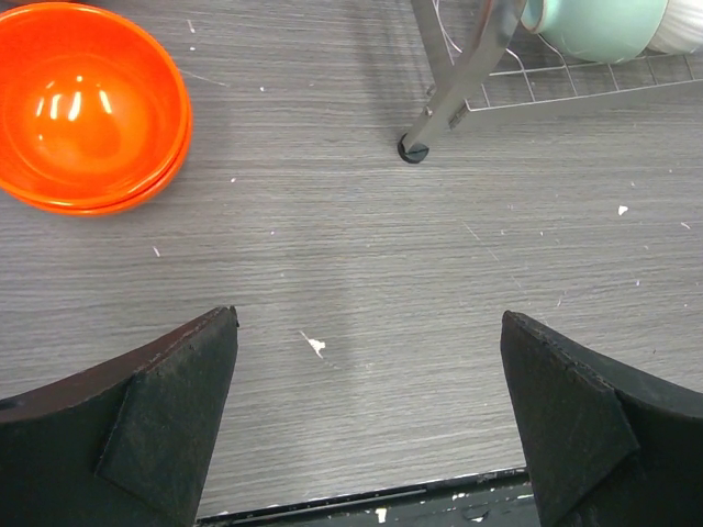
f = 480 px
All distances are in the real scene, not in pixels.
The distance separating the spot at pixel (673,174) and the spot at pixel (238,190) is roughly 372 millimetres.
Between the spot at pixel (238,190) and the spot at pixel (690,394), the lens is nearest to the spot at pixel (690,394).
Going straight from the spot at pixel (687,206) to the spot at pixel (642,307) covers 107 millimetres.
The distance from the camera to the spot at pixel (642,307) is 375 millimetres.
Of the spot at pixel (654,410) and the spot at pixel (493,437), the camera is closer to the spot at pixel (654,410).
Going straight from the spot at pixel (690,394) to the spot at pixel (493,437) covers 277 millimetres.
